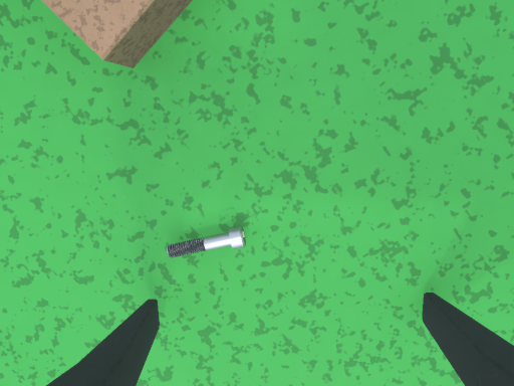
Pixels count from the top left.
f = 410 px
The spot at <86, 51> is at a depth of 133 mm.
The spot at <7, 160> sits 141 mm from the camera.
Measured point to point, the spot at <119, 171> and the bolt at pixel <209, 242> are 40 mm apart.
The depth of the spot at <55, 219> is 145 mm.
As far as I can tell, the spot at <265, 30> is 129 mm from the camera.
Relative to the camera, the bolt at pixel <209, 242> sits at a depth of 138 mm.
The depth of the spot at <179, 58> is 132 mm.
The distance from the camera to the spot at <62, 96> is 136 mm.
